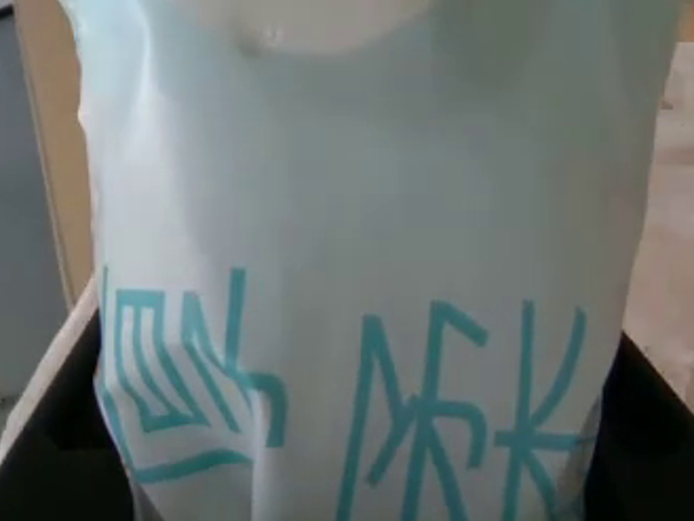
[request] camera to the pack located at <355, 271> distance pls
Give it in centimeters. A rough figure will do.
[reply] I'd estimate 7 cm.
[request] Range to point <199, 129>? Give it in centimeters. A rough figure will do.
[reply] Point <199, 129> sits about 7 cm away.
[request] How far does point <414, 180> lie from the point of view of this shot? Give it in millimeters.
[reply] Looks like 70 mm.
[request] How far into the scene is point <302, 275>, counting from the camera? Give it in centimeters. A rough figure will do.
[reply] That's 7 cm.
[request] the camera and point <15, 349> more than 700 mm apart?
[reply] yes
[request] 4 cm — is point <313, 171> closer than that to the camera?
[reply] no
